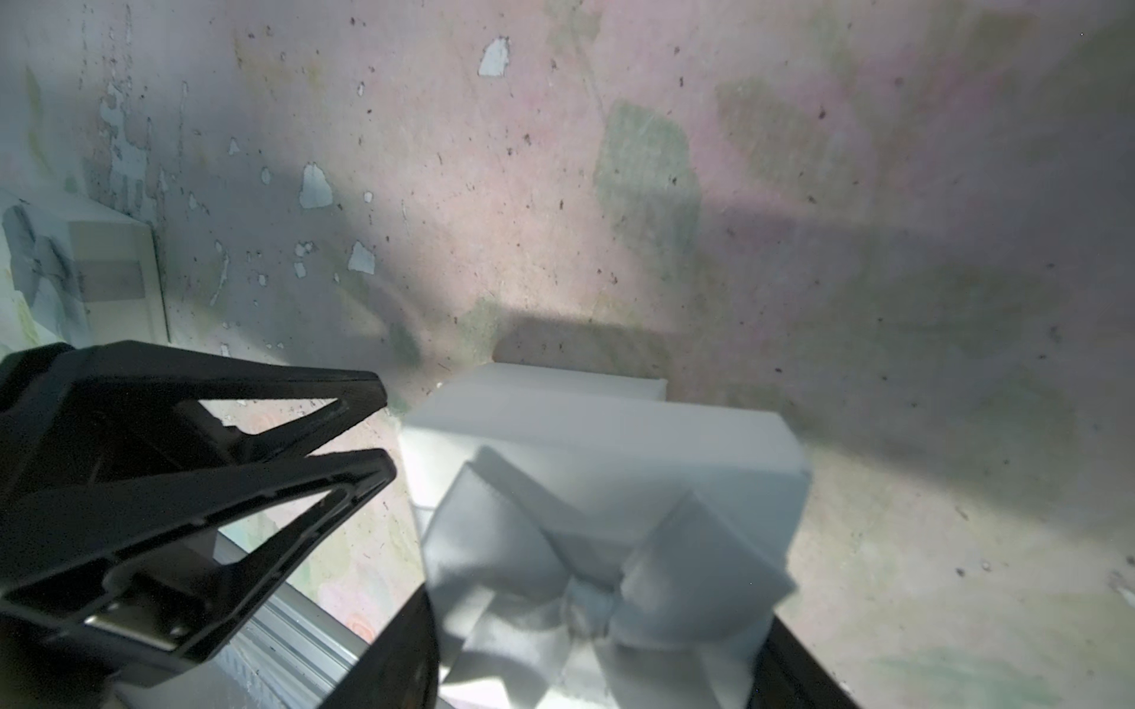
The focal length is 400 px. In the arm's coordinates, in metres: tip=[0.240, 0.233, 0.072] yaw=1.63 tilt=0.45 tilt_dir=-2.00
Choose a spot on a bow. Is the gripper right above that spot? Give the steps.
Bow: at (494, 565)
Where the gripper would land: (575, 594)
Error right in the image ≈ -0.005 m
Error up in the image ≈ 0.024 m
Image right, in the arm's axes = (cos(yaw), sin(yaw)) = (cos(1.63), sin(1.63)) = (-0.059, 0.998)
Image up, in the arm's axes = (-sin(yaw), cos(yaw)) = (-0.998, -0.059)
Move = error right * image right + error up * image up = -0.005 * (-0.059, 0.998) + 0.024 * (-0.998, -0.059) = (-0.024, -0.006) m
Target = tip + move = (0.240, 0.233) + (-0.024, -0.006) = (0.216, 0.227) m
Length of the move = sqrt((-0.024)^2 + (-0.006)^2) = 0.025 m
Lined up (within 0.02 m)? 0.025 >= 0.02, so no
